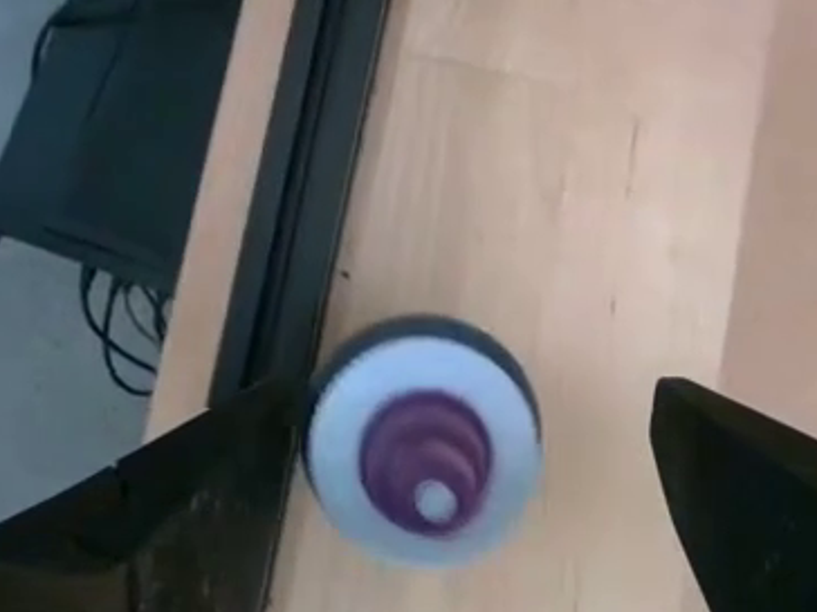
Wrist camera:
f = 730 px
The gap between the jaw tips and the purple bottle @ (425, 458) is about 0.03 meters.
